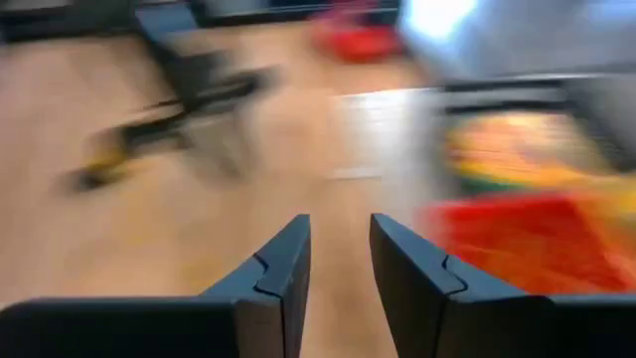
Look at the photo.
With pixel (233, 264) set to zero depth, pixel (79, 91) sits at 127 millimeters.
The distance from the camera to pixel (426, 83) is 577 millimeters.
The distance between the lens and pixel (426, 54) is 636 millimeters.
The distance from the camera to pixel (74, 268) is 352 millimeters.
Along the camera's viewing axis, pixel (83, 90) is 498 millimeters out.
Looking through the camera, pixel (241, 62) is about 566 millimeters away.
